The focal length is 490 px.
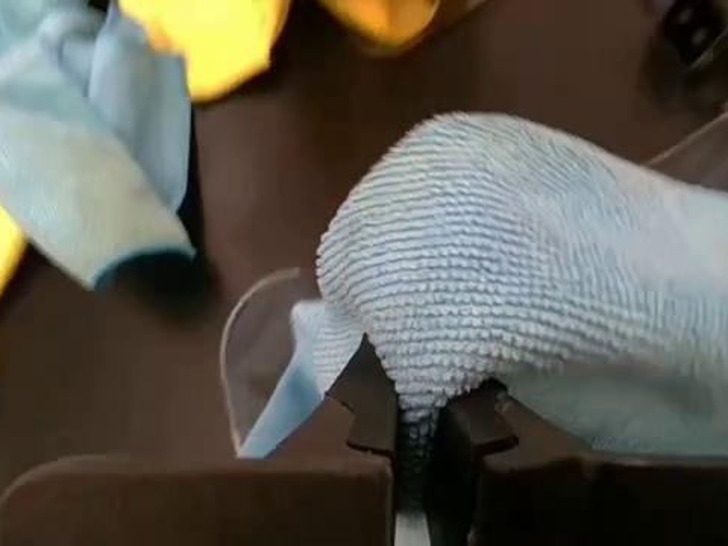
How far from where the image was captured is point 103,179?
0.830ft

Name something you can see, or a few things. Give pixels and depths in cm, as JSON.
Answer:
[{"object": "turquoise microfiber towel", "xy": [577, 288], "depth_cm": 8.7}]

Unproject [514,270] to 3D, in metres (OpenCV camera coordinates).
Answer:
(0.027, 0.000, 0.087)

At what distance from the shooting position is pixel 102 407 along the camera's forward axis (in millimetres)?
270

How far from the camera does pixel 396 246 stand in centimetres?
9.1

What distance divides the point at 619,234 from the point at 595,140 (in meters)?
0.25

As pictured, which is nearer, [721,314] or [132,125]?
[721,314]

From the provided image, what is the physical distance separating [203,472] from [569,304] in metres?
0.07

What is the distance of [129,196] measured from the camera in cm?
25.5

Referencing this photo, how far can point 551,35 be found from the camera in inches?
13.58

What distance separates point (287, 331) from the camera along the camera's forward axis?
28.1 cm

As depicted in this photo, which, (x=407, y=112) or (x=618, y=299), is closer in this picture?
(x=618, y=299)

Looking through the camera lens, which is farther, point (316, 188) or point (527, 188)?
point (316, 188)

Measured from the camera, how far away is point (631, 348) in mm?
87

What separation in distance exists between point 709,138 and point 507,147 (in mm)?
282

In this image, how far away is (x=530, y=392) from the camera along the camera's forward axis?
0.08 metres

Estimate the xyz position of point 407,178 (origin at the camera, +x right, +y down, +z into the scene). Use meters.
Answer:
(0.008, -0.019, 0.098)

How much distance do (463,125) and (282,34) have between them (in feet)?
0.99
